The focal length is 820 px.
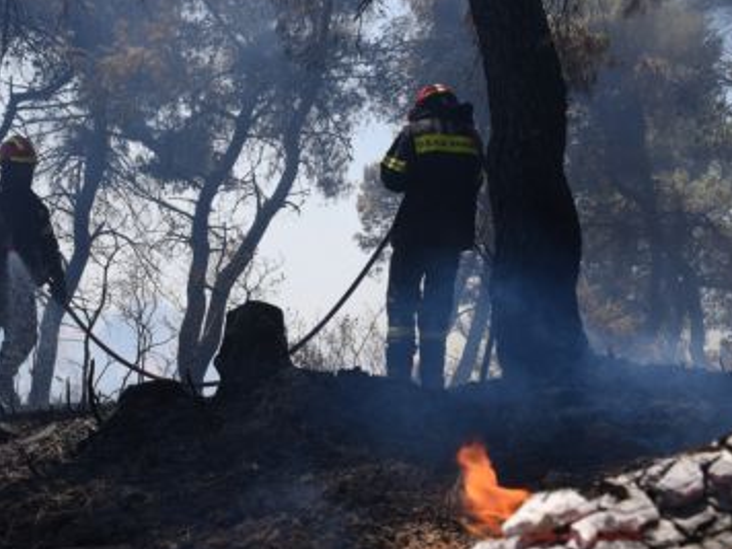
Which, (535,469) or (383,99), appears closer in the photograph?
(535,469)

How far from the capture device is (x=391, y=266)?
18.4 ft

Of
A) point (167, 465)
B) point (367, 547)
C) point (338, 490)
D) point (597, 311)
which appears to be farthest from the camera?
point (597, 311)

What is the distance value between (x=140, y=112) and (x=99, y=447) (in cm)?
1255

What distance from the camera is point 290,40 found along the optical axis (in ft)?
31.2

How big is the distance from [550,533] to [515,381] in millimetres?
2864

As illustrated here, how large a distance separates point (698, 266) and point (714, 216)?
2.16 m

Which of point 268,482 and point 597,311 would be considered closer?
point 268,482

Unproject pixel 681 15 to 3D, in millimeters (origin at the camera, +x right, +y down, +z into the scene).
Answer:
(6875, -5645, 19139)

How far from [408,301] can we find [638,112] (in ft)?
49.8

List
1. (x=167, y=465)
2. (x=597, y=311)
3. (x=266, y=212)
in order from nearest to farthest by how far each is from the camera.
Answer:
(x=167, y=465)
(x=266, y=212)
(x=597, y=311)

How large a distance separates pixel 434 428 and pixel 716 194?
803 inches

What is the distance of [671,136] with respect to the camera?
2104 cm

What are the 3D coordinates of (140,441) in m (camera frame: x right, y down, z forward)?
(-1.07, 0.79, 3.77)

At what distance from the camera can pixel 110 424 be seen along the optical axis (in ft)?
12.6

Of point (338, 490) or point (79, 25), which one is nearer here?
point (338, 490)

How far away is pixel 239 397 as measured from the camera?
4071 mm

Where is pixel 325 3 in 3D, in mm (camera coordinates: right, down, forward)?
(-377, -2423, 7520)

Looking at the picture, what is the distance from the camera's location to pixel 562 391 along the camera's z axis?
3.93 metres

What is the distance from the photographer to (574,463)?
3.15 m

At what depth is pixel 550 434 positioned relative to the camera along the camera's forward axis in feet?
11.4

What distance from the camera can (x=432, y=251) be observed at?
5.51 meters

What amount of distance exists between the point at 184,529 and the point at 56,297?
380cm
